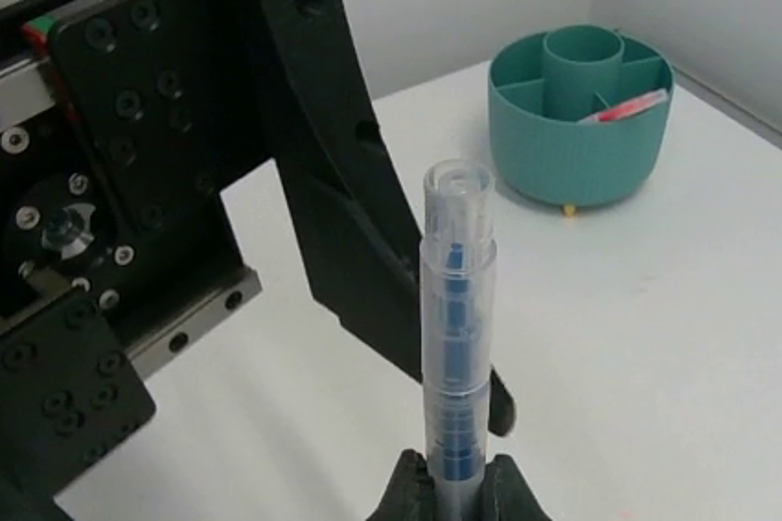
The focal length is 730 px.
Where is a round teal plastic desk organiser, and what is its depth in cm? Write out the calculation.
Location: (556, 78)
Endpoints: (580, 26), (580, 205)
Apparent size = 205 - 26 = 179 px
True size ~ 14.6 cm
Depth = focal length * true size / apparent size = 730 * 14.6 / 179 = 59.5 cm
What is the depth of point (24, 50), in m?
0.142
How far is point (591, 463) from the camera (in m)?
0.452
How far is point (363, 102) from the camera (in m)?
0.172
